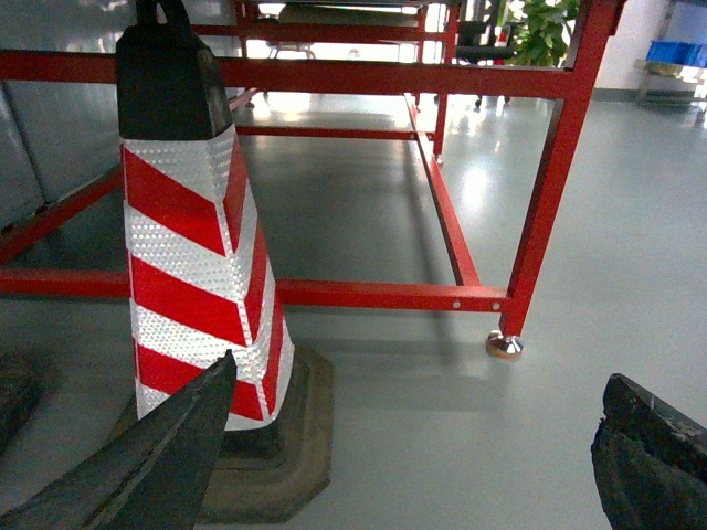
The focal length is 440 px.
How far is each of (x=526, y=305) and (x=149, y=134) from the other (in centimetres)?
72.7

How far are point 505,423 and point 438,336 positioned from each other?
251 millimetres

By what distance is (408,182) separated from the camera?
1.855m

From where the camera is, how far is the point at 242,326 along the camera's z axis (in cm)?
57.1

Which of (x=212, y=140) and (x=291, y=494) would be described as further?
(x=291, y=494)

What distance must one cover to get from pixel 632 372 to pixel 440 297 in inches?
16.92

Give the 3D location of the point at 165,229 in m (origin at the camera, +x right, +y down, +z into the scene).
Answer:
(-0.228, -0.052, 0.512)

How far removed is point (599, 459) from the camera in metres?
0.090

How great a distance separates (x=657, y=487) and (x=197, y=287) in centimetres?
53.2

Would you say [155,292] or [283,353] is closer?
[155,292]

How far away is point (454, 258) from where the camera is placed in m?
1.025

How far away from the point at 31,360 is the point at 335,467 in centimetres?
66.0

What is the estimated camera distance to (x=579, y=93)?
2.169 feet

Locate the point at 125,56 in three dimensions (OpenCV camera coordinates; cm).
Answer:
(-24.0, -22.2, 44.7)

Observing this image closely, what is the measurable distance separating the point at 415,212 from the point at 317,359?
0.845 metres

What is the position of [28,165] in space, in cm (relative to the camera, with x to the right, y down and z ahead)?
(-95.0, -31.1, 125.3)

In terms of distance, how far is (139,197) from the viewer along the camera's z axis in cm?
49.7

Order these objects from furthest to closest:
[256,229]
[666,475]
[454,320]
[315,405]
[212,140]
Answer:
[454,320]
[315,405]
[256,229]
[212,140]
[666,475]

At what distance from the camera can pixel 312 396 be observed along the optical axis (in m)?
0.795

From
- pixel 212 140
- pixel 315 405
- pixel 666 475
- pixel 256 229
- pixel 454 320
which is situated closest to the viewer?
pixel 666 475

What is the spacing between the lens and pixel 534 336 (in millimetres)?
999

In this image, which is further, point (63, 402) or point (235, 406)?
point (63, 402)

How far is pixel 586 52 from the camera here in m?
0.634
